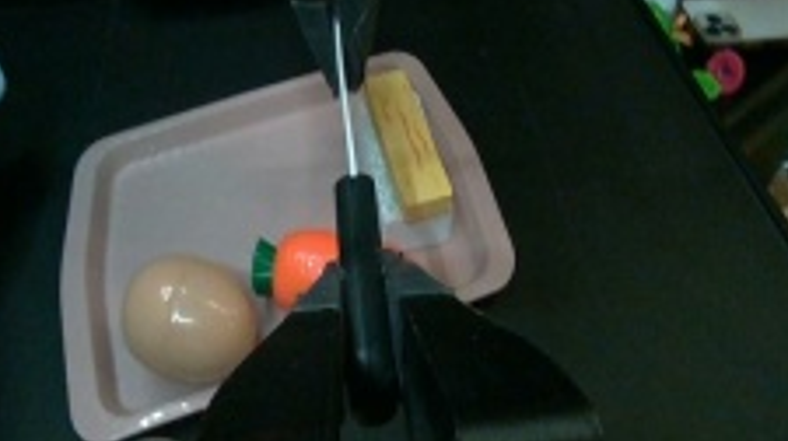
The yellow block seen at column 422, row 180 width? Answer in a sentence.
A grasp on the yellow block seen at column 422, row 180 requires a jaw opening of about 3.0 cm.
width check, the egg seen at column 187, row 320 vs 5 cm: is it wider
yes
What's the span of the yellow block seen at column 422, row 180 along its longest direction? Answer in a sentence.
The estimated length of the yellow block seen at column 422, row 180 is 9.1 cm.
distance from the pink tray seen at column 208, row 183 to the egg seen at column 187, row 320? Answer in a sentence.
Measured point to point, the pink tray seen at column 208, row 183 and the egg seen at column 187, row 320 are 11.6 cm apart.
